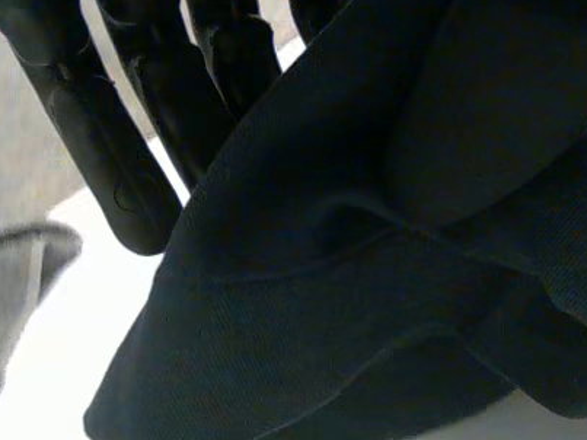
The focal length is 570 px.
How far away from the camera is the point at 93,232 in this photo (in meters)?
0.492

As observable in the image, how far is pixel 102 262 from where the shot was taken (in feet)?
1.407

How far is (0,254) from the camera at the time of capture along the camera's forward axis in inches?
18.71

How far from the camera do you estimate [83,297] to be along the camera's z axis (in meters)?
0.393

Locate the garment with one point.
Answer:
(417, 260)

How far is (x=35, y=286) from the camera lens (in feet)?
1.333

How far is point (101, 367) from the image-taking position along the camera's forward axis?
0.313 meters

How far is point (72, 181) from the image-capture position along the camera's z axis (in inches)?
25.32

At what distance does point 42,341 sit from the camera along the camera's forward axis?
14.49 inches
